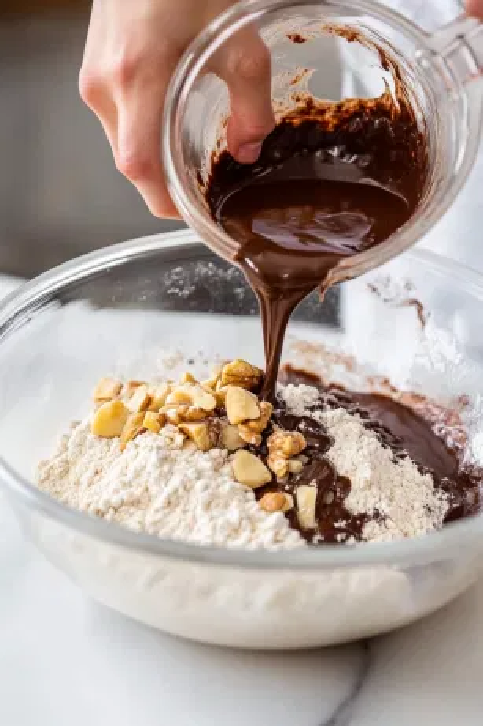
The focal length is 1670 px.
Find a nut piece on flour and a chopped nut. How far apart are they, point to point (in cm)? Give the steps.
Nut piece on flour: pixel (283, 451), depth ≈ 63.4 cm
Chopped nut: pixel (192, 396), depth ≈ 65.8 cm
Gap across the image ≈ 4.1 cm
Depth gap = 65.8 - 63.4 = 2.4 cm
Total distance = √(gap across the image² + depth gap²) = √(4.1² + 2.4²) = 4.8 cm
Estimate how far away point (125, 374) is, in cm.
73.8
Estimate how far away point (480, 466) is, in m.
0.68
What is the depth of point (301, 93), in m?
0.66
